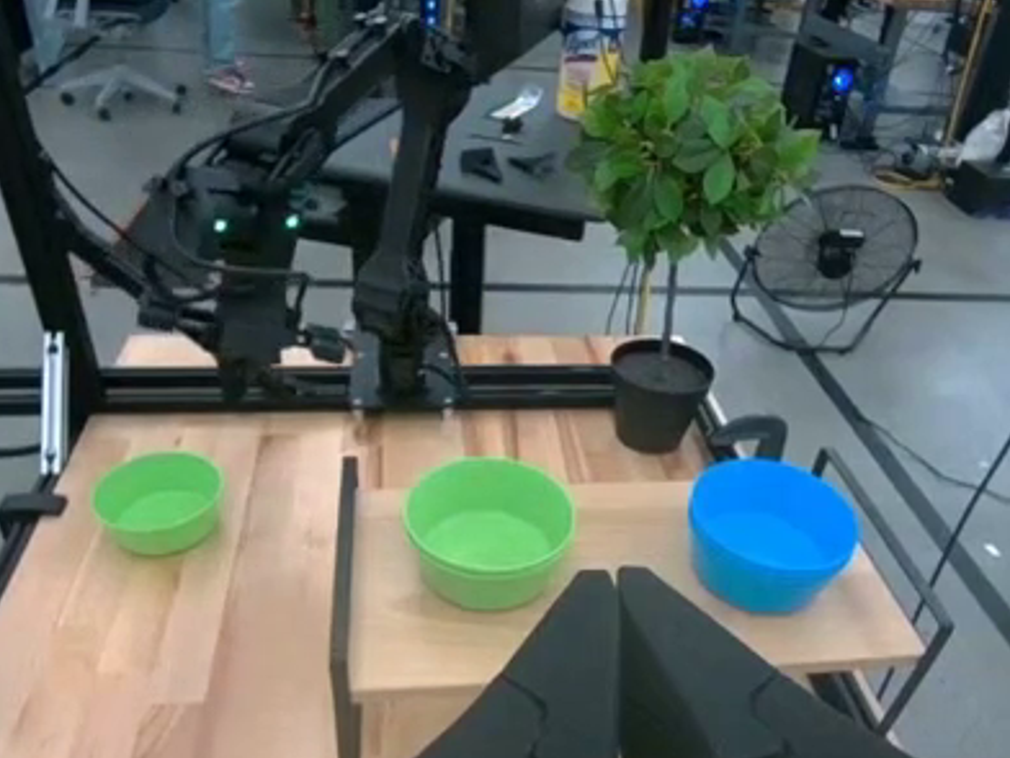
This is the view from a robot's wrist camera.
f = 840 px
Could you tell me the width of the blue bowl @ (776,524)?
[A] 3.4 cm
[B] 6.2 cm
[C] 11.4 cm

C

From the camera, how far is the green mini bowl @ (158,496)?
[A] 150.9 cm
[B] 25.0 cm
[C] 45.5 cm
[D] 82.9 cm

D

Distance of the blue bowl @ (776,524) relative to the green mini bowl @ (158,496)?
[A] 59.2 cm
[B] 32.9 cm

A

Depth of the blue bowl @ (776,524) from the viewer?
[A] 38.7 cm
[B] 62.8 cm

B

